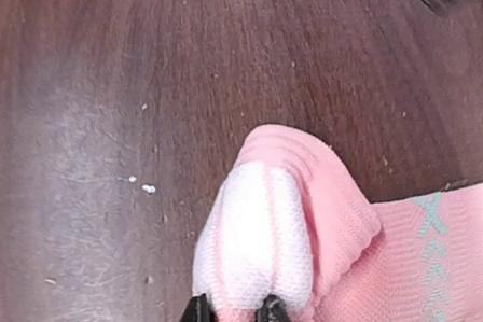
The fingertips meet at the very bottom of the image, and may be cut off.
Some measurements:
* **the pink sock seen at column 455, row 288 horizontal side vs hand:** right
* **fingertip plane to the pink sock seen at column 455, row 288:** 11 mm
